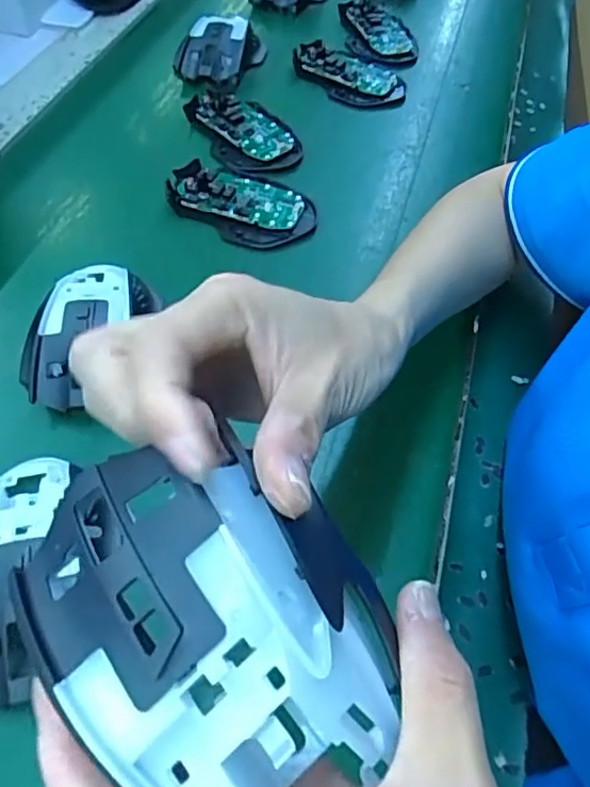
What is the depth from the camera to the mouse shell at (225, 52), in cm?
60.5
